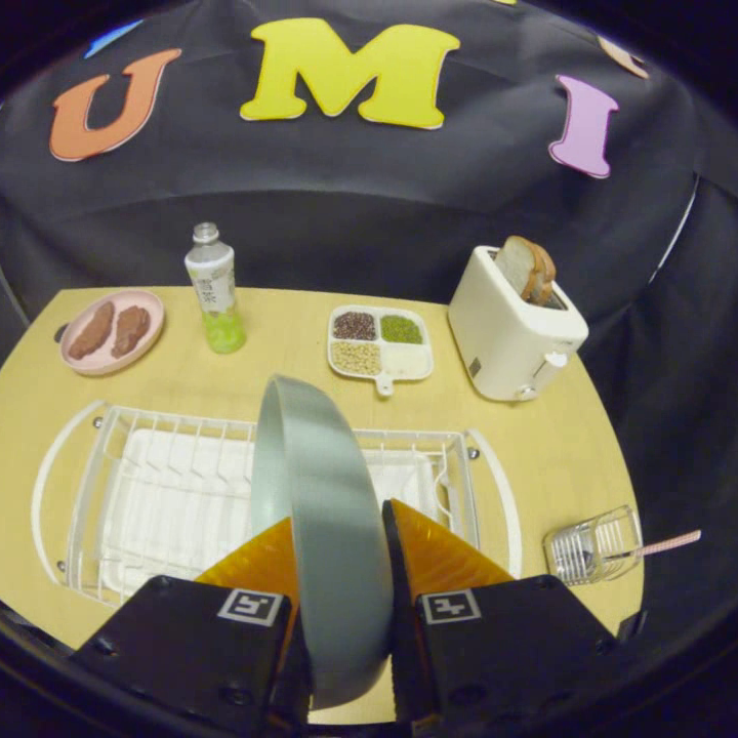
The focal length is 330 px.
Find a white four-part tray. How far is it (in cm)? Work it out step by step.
Position in the image: (379, 343)
Endpoints: (326, 346), (431, 355)
Size in the image = √((431 − 326)² + (355 − 346)²) = 105 px
True size ≈ 17.0 cm
Distance = focal length × true size ÷ size in the image = 330 × 17.0 ÷ 105 = 53.4 cm
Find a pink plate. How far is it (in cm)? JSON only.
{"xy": [111, 330], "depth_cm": 46.4}
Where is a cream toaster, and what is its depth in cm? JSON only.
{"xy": [514, 328], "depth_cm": 38.3}
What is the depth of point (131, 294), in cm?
52.0
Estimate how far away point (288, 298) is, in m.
0.612
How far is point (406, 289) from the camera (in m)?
0.706
